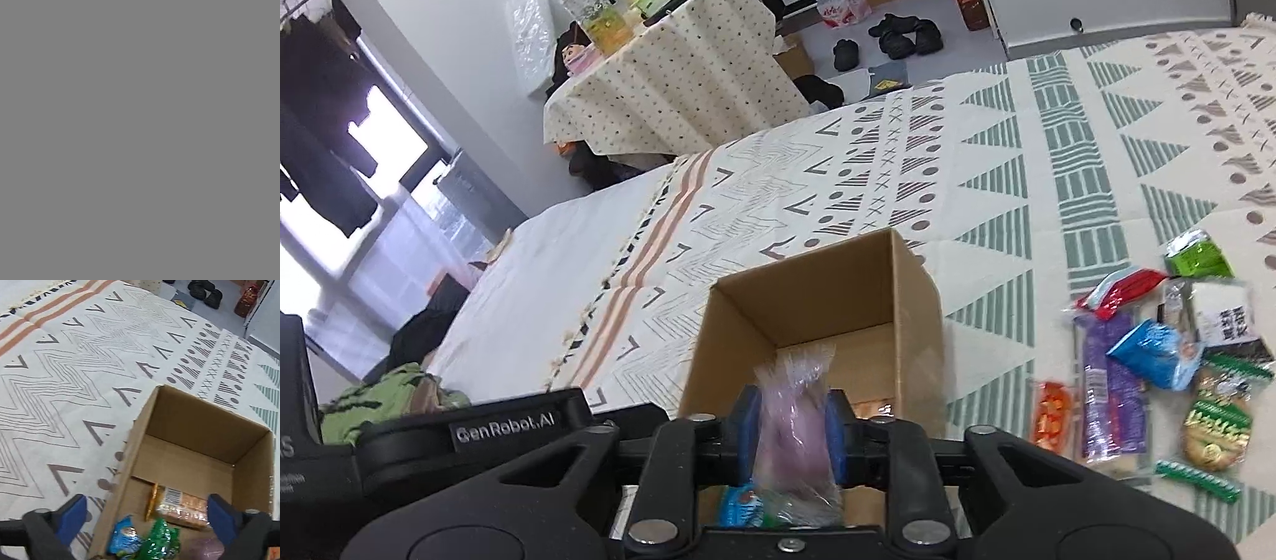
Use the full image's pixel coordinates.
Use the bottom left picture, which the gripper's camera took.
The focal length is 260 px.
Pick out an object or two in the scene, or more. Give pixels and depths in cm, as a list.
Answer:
- bedspread [28, 413]: 34.2 cm
- open cardboard box [255, 483]: 28.3 cm
- orange biscuit pack [178, 504]: 28.6 cm
- blue packet [124, 535]: 24.3 cm
- green wrapper [159, 544]: 23.2 cm

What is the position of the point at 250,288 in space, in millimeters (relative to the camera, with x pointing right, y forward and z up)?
(795, 1603, 981)

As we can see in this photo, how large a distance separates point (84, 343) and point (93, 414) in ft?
0.57

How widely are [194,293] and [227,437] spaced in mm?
1745

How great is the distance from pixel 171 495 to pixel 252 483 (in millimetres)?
100

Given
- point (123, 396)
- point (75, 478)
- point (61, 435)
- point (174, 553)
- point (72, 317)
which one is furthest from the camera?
point (72, 317)

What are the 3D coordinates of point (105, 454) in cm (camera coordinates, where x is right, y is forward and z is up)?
(-4.4, 33.2, -4.5)

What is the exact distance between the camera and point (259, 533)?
76mm

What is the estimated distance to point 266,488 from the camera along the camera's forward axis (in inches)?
10.05

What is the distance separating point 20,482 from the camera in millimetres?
282

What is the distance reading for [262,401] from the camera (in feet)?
1.64

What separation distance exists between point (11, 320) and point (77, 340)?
6.28 inches

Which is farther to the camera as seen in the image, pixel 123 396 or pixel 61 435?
pixel 123 396

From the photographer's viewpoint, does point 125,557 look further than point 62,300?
No

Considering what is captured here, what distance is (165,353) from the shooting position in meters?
0.51

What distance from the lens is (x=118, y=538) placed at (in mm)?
240

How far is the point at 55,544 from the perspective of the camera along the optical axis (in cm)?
7.2

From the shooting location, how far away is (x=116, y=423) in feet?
1.21
